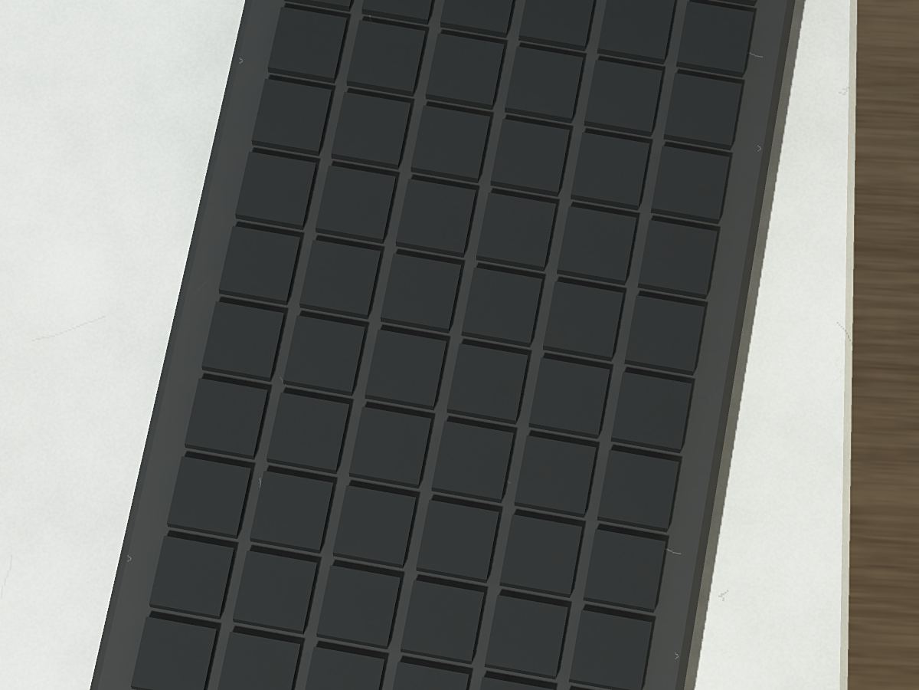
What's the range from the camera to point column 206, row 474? Approx. 723 mm
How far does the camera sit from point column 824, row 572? Approx. 734 mm
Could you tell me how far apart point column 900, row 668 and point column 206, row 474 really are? Approx. 926 mm
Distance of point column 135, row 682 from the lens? Approx. 707 mm
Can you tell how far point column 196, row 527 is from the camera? Approx. 719 mm
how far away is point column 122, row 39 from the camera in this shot Approx. 778 mm
